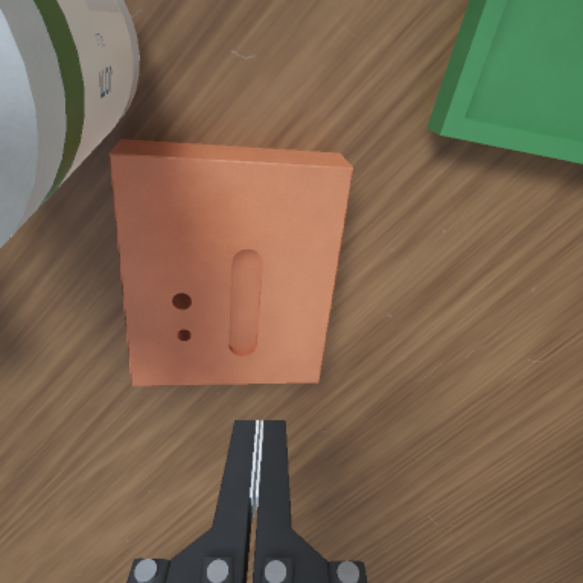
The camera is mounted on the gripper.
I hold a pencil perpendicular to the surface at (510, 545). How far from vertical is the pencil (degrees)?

0

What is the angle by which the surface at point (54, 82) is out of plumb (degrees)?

0

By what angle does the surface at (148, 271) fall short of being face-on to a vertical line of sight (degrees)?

0

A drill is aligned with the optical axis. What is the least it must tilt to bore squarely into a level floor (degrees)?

31

